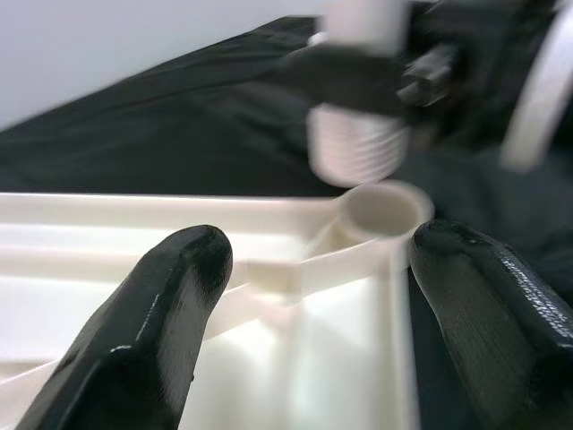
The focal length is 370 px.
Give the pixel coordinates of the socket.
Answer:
(384, 207)

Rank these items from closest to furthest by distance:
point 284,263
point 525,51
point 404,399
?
point 525,51, point 404,399, point 284,263

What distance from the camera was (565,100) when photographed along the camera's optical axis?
10.9cm

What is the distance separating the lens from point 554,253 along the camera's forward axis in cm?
21.0

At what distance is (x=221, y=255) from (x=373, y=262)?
111 millimetres

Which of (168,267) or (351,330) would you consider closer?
(168,267)

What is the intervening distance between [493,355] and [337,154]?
0.13 meters

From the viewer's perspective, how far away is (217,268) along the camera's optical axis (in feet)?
0.29

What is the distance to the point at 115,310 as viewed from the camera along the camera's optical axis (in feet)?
0.20

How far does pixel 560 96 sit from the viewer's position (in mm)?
106

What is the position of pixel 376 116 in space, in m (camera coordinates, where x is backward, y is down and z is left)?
(-0.141, -0.041, -0.035)

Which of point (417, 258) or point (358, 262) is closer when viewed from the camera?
point (417, 258)

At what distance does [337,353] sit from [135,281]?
0.11m

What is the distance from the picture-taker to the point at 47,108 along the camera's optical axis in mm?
415

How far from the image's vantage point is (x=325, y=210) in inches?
8.47

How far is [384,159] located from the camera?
18.0 centimetres

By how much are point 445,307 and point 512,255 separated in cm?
1.9

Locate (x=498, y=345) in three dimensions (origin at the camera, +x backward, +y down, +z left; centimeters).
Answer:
(-6.2, 2.2, -3.7)
